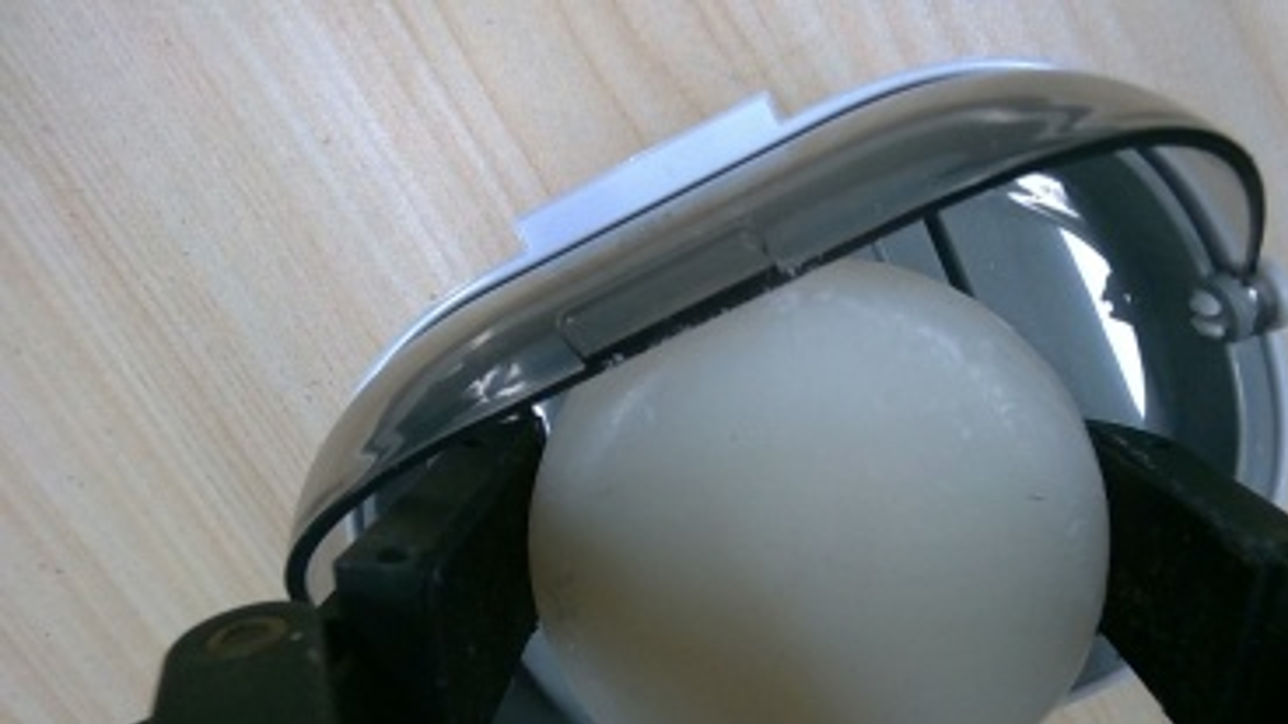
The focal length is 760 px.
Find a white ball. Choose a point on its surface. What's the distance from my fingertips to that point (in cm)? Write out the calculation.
Where the fingertips would meet: pixel (800, 477), depth ≈ 11.2 cm
White ball: pixel (820, 508), depth ≈ 7.8 cm
Forward = object depth − fingertip depth = 7.8 − 11.2 = -3.4 cm
Right of the fingertips ≈ -0.1 cm
Down from the fingertips ≈ 0.1 cm
Straight-line distance = √(forward² + right² + down²) = √((-3.4)² + (-0.1)² + 0.1²) = 3.4 cm
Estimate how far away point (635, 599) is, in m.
0.082
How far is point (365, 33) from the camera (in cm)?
13.4
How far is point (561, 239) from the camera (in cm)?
13.6
